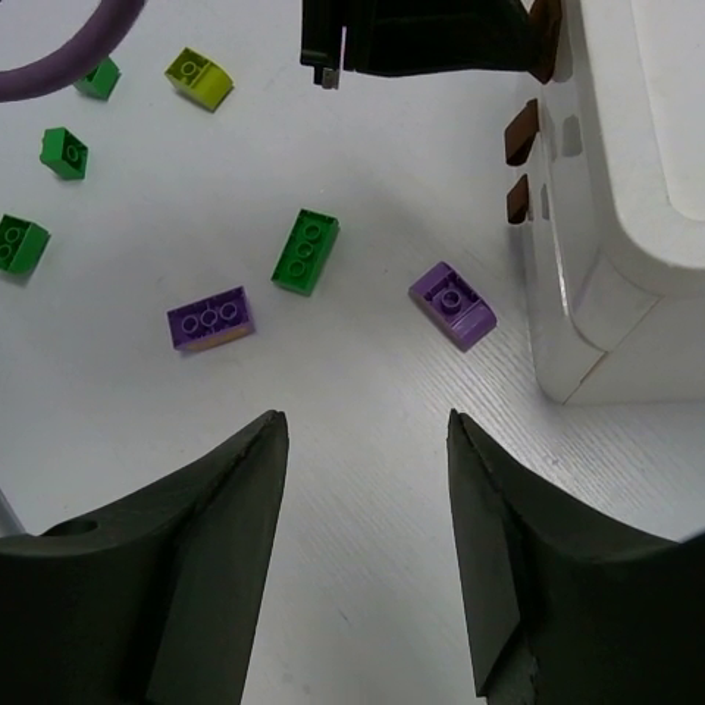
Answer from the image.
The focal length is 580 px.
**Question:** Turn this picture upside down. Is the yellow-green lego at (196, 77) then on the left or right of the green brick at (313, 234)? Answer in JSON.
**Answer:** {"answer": "right"}

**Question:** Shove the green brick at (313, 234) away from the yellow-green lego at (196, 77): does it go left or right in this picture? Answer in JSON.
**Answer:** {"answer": "right"}

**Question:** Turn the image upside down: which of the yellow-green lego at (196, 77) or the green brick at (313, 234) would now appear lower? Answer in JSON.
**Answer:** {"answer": "the yellow-green lego"}

